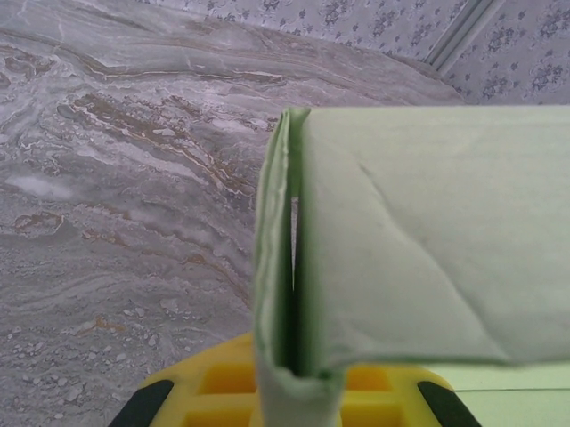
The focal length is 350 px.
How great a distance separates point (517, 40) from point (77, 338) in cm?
79.2

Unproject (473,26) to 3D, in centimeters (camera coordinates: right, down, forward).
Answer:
(36.1, -36.9, 67.8)

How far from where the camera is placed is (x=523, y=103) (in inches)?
24.92

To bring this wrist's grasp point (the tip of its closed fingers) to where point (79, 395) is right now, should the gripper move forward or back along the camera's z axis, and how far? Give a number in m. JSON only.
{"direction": "forward", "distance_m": 0.059}

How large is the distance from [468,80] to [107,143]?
2.353ft

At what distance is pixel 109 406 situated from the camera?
154mm

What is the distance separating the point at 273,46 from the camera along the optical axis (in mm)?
450

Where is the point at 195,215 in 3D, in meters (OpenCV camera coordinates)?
(-0.064, 0.001, 0.237)

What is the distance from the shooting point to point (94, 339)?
16.8 centimetres

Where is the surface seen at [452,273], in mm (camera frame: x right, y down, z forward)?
(26, 10, 56)

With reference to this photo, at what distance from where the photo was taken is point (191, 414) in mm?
56

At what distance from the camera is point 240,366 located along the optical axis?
0.231 feet

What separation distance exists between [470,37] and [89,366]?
0.818 metres

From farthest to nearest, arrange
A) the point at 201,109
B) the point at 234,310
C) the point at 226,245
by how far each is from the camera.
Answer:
the point at 201,109 > the point at 226,245 > the point at 234,310

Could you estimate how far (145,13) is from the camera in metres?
0.369

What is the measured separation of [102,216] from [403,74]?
549 millimetres

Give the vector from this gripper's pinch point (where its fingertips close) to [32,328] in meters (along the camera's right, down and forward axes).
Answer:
(-0.120, 0.018, 0.067)

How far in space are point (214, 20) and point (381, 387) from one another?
46.3 cm

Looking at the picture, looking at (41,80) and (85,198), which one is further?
(41,80)

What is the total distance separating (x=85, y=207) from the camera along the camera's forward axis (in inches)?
8.16

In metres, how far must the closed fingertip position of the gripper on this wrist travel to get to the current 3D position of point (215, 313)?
0.119

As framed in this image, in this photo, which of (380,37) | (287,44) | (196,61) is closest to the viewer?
(196,61)

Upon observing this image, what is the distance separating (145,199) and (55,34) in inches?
7.28

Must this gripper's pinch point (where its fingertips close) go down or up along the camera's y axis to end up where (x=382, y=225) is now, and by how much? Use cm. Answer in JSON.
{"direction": "up", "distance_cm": 3.3}

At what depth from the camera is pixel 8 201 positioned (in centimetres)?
19.0

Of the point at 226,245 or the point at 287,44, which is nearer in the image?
the point at 226,245

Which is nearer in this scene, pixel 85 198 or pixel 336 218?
pixel 336 218
